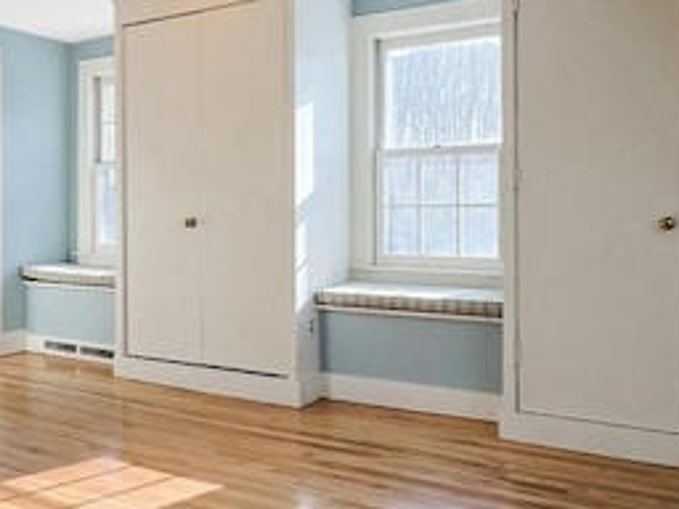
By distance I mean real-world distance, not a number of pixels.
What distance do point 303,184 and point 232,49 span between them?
86 cm

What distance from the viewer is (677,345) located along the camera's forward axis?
3.39 metres

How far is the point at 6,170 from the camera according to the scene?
17.2ft

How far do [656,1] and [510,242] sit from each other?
45.3 inches

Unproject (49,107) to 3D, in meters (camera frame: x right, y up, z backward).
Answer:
(-2.23, 1.12, -5.61)

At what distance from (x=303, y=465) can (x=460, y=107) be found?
218 cm

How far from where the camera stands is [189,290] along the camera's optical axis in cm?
444

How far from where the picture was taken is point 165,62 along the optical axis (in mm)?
4429

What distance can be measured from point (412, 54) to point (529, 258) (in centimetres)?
152

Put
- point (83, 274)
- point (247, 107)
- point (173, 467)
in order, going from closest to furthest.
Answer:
point (173, 467)
point (247, 107)
point (83, 274)

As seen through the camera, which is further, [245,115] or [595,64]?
[245,115]

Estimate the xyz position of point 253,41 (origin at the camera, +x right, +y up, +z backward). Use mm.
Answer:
(-487, 1170, -4157)

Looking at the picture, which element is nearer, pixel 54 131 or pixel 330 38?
pixel 330 38

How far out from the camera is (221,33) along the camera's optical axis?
4.25 meters

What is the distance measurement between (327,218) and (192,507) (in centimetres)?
204

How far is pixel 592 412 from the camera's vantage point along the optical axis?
3.55m

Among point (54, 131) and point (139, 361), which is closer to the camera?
point (139, 361)

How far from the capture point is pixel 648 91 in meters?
3.37

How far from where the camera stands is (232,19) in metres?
4.20

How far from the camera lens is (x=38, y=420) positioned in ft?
12.4

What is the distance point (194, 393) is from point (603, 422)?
2118 mm

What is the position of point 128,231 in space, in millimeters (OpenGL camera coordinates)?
(-1310, 141, -4631)

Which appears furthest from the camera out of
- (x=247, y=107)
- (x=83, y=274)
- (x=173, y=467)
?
(x=83, y=274)
